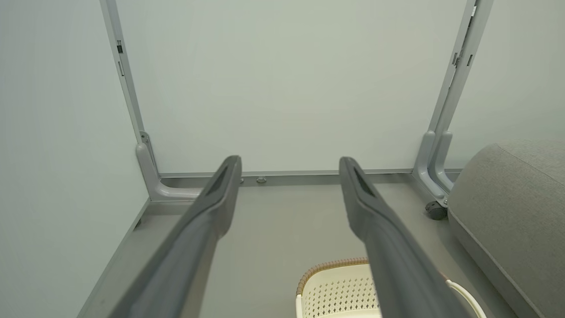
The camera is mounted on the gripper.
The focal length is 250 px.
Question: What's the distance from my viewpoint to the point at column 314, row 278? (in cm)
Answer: 45.8 cm.

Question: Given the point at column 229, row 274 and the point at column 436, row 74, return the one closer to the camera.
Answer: The point at column 229, row 274.

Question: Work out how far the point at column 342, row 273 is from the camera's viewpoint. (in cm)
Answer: 47.7 cm.

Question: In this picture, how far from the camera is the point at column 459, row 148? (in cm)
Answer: 88.2 cm.

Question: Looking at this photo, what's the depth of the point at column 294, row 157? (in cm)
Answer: 84.1 cm.

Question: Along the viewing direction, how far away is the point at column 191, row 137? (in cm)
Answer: 77.0 cm.

